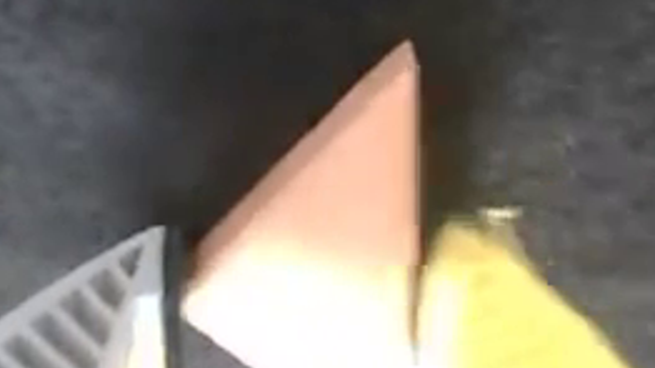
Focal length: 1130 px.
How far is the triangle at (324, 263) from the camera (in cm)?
11.6
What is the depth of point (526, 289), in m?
0.11
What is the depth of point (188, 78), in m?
0.11
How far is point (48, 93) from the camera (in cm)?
10.9
